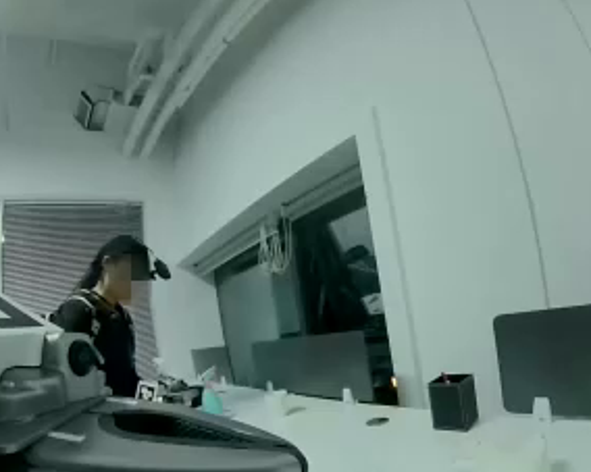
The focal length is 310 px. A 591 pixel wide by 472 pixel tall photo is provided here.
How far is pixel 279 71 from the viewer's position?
5.736ft

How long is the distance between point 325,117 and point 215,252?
1.492 m

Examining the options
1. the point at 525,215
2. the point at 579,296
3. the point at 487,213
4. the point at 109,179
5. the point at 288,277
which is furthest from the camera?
the point at 109,179

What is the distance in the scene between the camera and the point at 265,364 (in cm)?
140.3

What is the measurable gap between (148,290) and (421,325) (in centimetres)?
230.7

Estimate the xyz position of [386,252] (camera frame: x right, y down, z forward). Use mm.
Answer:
(315, 52, 1075)

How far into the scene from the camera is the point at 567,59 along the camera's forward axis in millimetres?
664

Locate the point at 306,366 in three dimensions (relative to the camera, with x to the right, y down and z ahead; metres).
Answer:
(0.030, 0.495, 1.133)

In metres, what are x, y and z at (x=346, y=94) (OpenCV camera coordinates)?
(0.194, -0.606, 1.324)

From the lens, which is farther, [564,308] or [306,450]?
[306,450]

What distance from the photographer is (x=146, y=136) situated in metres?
2.669

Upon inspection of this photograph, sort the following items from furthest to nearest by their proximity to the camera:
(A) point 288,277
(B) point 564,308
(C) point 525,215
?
(A) point 288,277
(C) point 525,215
(B) point 564,308

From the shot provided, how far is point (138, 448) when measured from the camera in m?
0.106

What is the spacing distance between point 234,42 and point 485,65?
1.953 m

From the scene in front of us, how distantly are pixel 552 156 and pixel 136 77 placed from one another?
259.6 centimetres

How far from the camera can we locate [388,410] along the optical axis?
2.557 ft

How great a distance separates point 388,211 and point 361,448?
2.560 feet

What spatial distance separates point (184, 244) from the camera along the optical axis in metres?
2.653

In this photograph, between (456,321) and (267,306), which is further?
(267,306)

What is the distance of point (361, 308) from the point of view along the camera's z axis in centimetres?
164.4

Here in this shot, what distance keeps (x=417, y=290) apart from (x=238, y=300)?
70.35 inches

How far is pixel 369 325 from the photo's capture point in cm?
158.8

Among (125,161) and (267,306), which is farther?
(125,161)
